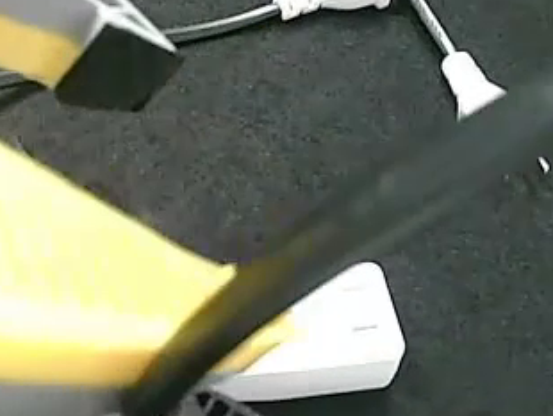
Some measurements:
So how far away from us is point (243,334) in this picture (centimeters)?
roughly 8.0 centimeters
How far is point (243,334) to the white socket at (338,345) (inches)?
roughly 5.0 inches
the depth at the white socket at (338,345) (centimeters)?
roughly 20.3 centimeters
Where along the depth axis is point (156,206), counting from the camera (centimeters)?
roughly 24.1 centimeters
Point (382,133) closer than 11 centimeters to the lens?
nope
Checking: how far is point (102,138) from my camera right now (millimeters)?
roughly 251 millimeters
